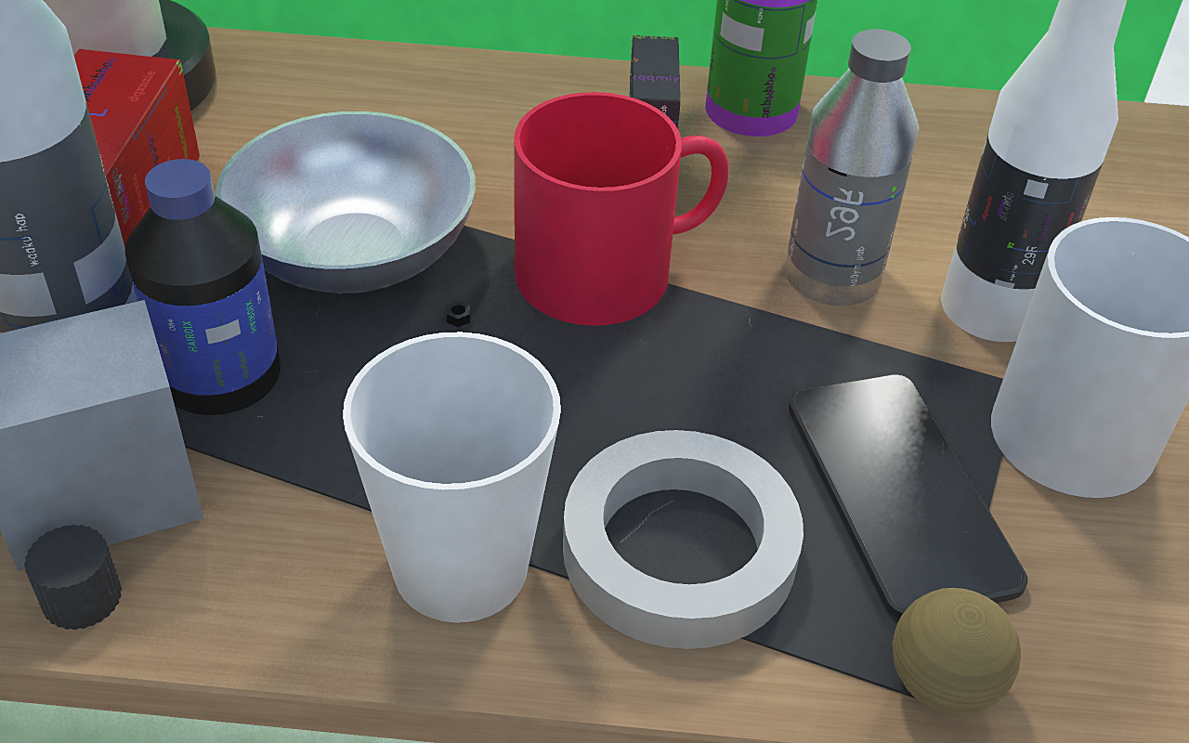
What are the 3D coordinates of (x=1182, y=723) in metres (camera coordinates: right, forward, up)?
(0.260, 0.611, -0.156)

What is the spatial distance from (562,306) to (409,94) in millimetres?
247

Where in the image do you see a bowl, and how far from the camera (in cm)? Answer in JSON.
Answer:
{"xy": [350, 198], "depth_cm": 83.9}

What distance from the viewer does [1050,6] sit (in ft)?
3.656

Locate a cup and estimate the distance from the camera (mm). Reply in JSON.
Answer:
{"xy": [454, 437], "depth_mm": 641}

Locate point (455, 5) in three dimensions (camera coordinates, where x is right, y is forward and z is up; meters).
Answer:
(-0.117, 1.160, 0.308)

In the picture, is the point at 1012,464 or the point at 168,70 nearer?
the point at 1012,464

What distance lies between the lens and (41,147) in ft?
2.044

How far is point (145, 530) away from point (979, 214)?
458 mm

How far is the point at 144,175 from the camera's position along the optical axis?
79.3 cm

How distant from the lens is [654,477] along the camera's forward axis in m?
0.684

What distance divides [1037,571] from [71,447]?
1.485 feet

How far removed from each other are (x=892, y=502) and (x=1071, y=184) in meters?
0.189

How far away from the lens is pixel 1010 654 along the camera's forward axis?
579 millimetres

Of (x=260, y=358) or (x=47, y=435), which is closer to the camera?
(x=47, y=435)

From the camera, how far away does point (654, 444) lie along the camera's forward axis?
682 mm

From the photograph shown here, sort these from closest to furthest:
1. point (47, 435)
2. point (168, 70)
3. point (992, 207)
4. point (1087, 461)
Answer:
point (47, 435)
point (1087, 461)
point (992, 207)
point (168, 70)

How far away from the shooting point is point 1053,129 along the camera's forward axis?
68.3 cm

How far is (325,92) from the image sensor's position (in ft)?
3.055
